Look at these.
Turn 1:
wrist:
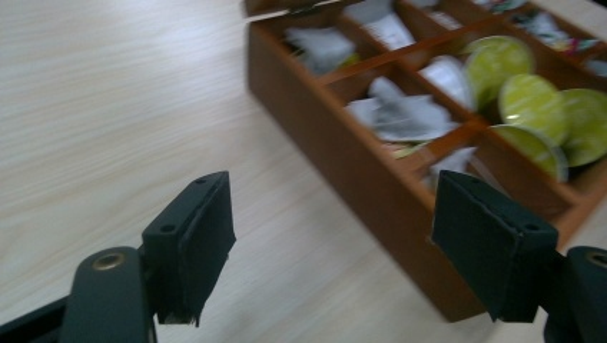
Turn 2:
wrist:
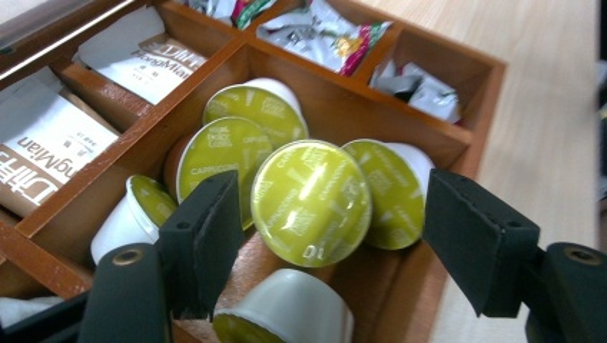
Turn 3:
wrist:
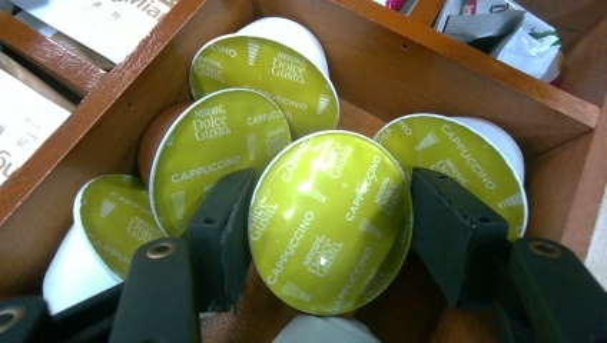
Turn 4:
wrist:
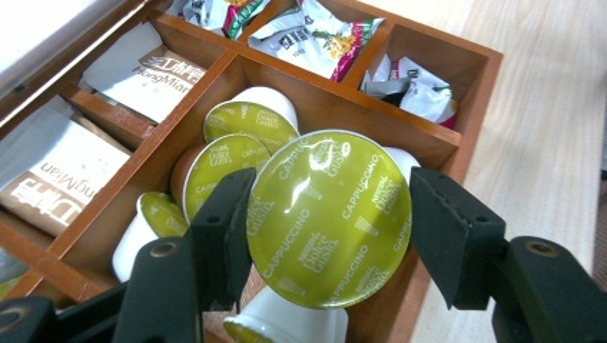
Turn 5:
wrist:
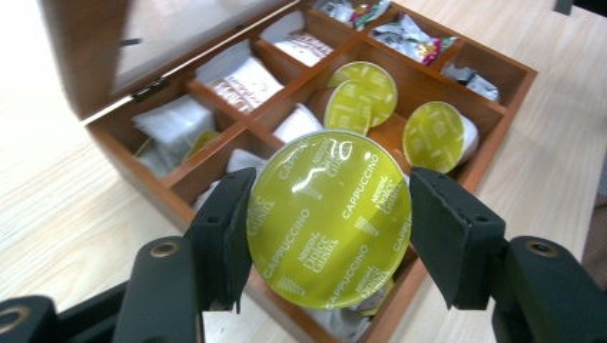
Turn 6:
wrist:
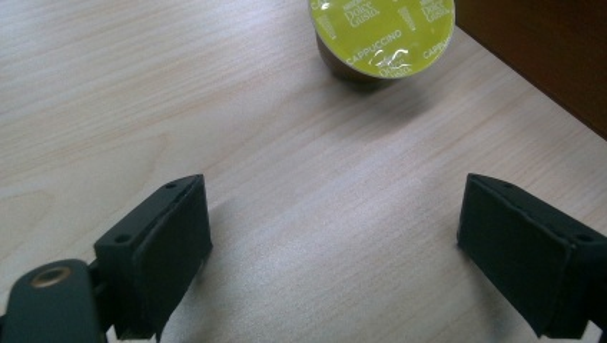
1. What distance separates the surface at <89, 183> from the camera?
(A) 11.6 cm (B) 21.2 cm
(A)
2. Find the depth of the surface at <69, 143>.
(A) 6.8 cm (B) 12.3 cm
(B)
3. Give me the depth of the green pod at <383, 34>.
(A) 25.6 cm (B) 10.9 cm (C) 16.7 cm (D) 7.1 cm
(B)
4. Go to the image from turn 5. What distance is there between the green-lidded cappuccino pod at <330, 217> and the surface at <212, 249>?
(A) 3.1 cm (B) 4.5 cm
(A)
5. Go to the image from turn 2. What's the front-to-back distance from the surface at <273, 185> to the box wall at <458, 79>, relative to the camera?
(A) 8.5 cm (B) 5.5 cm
(B)
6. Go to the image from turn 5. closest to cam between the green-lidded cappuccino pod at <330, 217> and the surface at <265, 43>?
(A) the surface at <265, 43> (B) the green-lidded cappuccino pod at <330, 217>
(B)
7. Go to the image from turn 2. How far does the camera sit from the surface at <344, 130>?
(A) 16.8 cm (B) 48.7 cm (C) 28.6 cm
(A)
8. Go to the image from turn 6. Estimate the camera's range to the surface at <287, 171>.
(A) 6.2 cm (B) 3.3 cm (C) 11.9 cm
(C)
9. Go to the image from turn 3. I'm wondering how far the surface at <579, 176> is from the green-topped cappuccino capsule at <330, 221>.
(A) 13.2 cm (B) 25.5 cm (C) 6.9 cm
(C)
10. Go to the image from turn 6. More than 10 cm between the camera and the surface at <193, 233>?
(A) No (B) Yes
(A)
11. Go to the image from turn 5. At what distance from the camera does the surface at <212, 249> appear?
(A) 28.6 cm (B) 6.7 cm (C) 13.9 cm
(B)
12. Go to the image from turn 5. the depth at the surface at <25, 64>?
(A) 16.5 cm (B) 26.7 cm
(B)
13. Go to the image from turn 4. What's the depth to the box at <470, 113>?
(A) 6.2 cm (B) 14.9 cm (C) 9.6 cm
(B)
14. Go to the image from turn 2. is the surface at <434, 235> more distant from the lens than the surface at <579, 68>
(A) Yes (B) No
(B)
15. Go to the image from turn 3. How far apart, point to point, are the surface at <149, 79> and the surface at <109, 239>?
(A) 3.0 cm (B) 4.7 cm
(B)
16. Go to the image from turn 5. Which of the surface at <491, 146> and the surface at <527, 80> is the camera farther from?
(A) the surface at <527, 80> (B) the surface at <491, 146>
(A)
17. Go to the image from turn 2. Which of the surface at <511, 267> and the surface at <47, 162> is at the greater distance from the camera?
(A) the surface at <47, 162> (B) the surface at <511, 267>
(A)
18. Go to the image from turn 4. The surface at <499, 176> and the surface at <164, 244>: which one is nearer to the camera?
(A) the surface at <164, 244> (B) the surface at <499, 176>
(A)
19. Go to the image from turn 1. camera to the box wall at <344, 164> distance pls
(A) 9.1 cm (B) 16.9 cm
(B)
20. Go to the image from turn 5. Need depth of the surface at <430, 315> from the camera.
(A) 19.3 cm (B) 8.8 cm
(A)
